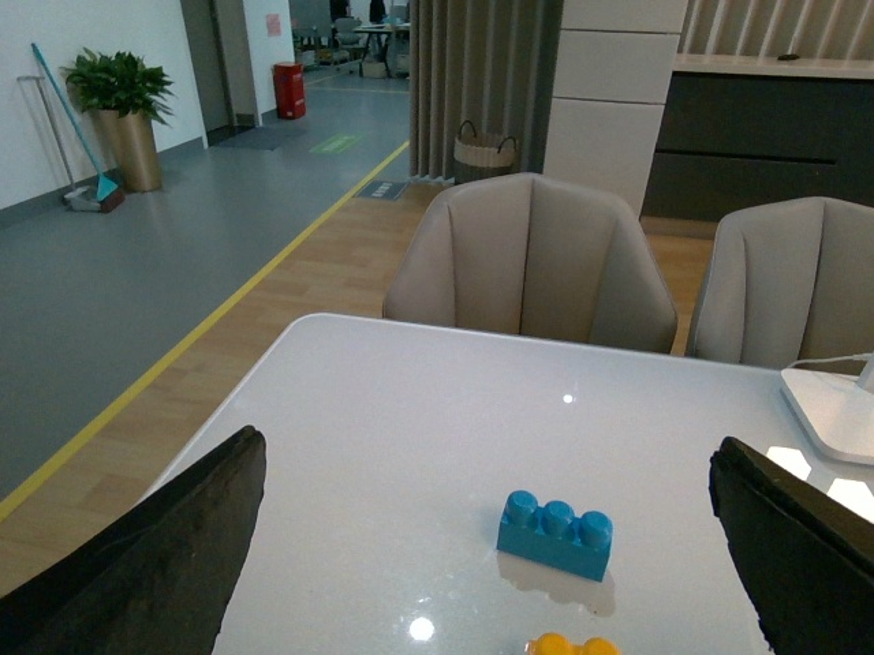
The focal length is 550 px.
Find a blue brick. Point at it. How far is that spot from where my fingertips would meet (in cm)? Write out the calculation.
Where the fingertips would meet: pixel (483, 449), depth ≈ 10.2 cm
Blue brick: pixel (553, 538), depth ≈ 45.2 cm
Forward = object depth − fingertip depth = 45.2 − 10.2 = 35.0 cm
Right of the fingertips ≈ 9.0 cm
Down from the fingertips ≈ 14.8 cm
Total distance = √(forward² + right² + down²) = √(35.0² + 9.0² + 14.8²) = 39.1 cm
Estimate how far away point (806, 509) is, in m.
0.077
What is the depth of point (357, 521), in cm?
51.6
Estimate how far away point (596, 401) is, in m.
0.712
